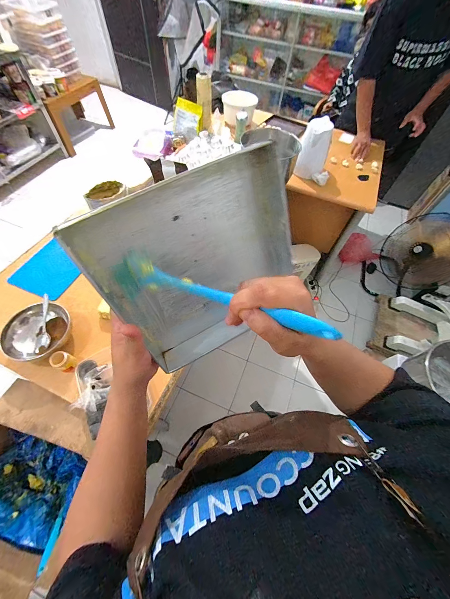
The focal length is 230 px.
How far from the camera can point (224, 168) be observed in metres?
0.26

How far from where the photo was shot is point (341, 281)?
66.52 inches

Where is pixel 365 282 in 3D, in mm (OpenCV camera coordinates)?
(1105, -135, 1822)

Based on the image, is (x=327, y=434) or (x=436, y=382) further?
(x=436, y=382)

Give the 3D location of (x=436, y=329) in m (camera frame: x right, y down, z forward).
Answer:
(1.340, 0.192, 1.474)

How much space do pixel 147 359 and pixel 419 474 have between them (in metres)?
0.34

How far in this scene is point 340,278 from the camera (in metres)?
1.69

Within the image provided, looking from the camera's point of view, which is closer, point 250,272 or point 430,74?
point 250,272

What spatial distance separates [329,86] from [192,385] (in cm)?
263.3

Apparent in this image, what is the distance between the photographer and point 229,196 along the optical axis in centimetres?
28.5

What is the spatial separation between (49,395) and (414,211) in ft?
8.57

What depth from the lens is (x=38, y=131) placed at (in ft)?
6.60

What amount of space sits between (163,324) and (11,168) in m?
2.60

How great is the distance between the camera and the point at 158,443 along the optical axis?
46.35 inches

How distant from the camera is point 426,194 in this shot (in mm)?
1797

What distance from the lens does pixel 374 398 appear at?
33.6 centimetres

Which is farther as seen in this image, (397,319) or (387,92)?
(397,319)

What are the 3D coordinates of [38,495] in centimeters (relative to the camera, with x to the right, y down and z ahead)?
(-52.5, 55.2, 65.3)

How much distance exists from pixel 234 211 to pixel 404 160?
7.923 ft

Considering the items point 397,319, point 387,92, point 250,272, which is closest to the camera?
point 250,272

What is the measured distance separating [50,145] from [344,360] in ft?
9.52

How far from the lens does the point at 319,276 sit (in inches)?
64.18

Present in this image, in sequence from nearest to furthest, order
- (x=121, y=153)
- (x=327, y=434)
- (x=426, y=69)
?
(x=327, y=434)
(x=426, y=69)
(x=121, y=153)
